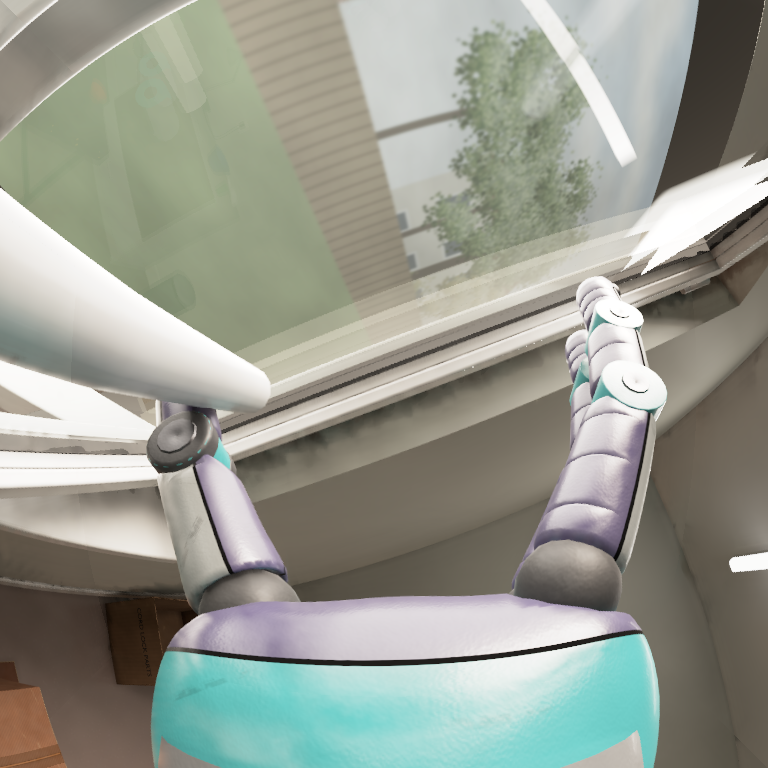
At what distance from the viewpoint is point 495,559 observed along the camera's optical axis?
2127 mm

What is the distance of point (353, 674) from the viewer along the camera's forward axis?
32 millimetres

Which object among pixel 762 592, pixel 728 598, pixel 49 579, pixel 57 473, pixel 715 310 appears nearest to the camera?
pixel 57 473

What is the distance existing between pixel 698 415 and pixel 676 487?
1.924 ft

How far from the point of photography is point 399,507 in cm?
95.1

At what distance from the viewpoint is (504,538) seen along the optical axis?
217.0cm

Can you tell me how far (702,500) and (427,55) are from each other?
8.731 feet

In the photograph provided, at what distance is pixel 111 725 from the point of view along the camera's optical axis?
81.7 cm

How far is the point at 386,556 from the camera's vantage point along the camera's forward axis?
207.3 cm

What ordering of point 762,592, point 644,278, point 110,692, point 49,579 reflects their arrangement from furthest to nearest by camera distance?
point 762,592, point 110,692, point 49,579, point 644,278

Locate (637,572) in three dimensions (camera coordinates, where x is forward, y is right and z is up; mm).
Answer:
(1874, 1527, -1136)

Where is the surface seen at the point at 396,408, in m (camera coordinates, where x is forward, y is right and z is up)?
(0.625, 0.020, -0.039)

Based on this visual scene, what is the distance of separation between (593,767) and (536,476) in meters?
1.37

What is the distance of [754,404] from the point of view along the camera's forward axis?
1.09 metres

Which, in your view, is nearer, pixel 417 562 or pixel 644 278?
pixel 644 278

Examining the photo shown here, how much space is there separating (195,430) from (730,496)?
2171 mm

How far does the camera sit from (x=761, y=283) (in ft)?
1.66

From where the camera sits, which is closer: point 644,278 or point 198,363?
point 198,363

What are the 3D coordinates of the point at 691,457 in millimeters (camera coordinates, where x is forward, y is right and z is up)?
(1623, 1606, -384)

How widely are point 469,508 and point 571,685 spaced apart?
56.42 inches

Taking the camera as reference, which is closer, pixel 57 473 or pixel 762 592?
pixel 57 473

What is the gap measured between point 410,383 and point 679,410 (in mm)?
1470

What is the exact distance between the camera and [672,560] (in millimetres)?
1837
